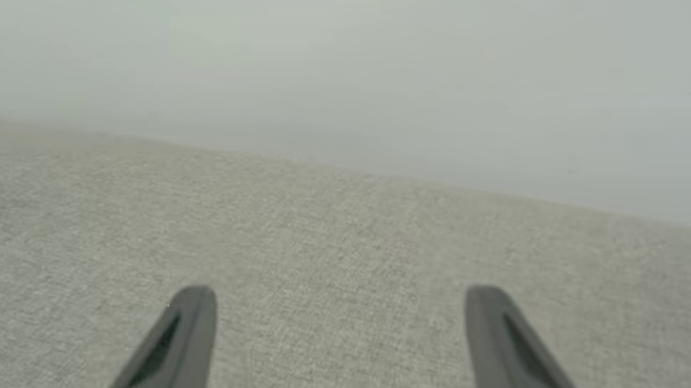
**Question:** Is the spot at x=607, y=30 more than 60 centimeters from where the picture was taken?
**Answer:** nope

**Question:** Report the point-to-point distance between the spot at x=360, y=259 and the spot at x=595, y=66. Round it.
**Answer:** 27 centimeters

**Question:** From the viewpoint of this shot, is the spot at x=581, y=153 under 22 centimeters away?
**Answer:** nope

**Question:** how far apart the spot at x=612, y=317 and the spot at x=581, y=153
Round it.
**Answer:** 27 centimeters

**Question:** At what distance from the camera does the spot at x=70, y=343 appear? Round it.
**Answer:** 22 centimeters

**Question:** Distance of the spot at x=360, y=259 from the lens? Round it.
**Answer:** 26 centimeters

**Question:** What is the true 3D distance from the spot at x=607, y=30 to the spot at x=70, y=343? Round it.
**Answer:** 38 centimeters

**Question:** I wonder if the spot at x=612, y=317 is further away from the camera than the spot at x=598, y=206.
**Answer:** nope

